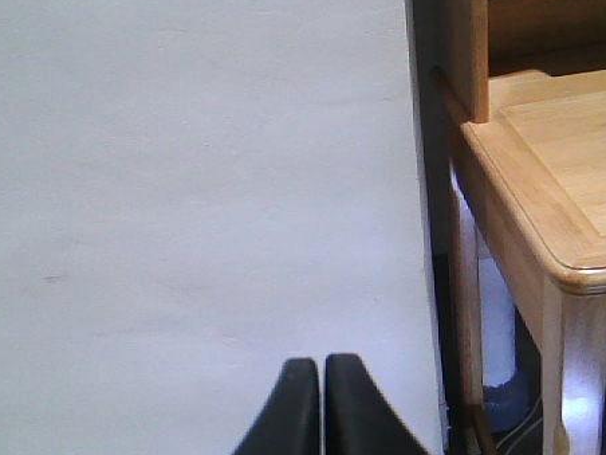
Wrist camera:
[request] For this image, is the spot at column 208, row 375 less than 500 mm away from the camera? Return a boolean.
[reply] False
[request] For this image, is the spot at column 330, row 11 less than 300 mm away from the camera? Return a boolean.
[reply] False
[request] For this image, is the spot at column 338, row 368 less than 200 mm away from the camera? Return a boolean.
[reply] True
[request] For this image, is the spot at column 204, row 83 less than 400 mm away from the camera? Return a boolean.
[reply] False
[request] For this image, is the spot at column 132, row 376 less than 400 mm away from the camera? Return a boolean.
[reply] False
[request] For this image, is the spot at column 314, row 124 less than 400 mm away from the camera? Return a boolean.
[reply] False
